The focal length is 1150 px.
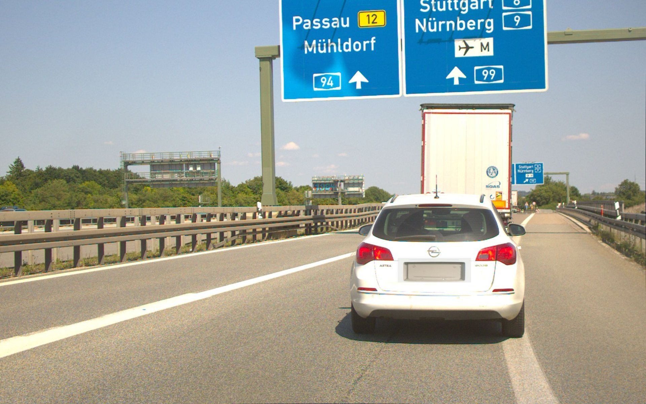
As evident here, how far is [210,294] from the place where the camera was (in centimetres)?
1691

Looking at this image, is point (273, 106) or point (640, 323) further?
point (273, 106)

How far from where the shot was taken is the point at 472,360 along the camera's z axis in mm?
10437

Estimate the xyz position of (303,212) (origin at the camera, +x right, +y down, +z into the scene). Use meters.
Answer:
(-0.69, 0.59, 44.91)

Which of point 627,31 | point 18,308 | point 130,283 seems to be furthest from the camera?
point 627,31

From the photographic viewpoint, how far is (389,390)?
29.2 feet

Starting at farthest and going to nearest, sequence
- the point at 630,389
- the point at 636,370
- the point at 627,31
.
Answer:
the point at 627,31 > the point at 636,370 > the point at 630,389

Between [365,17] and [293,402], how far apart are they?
3594 centimetres

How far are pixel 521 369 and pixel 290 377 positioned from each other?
213cm

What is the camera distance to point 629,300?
53.9ft

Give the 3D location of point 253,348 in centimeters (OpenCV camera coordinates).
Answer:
(-65, 144, 1107)

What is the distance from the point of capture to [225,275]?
21.0 m

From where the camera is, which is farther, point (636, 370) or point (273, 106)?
point (273, 106)

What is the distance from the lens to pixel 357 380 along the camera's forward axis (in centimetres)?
929

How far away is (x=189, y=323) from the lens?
1314 centimetres

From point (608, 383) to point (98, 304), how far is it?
810 cm

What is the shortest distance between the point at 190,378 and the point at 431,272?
2635mm

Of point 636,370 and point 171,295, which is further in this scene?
point 171,295

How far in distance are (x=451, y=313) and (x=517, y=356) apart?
75 cm

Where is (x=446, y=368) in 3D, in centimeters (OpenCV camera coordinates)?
(110, 148, 1008)

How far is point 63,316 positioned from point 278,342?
3.44 metres

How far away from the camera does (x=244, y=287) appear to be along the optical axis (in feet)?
59.8

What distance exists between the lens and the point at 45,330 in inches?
485
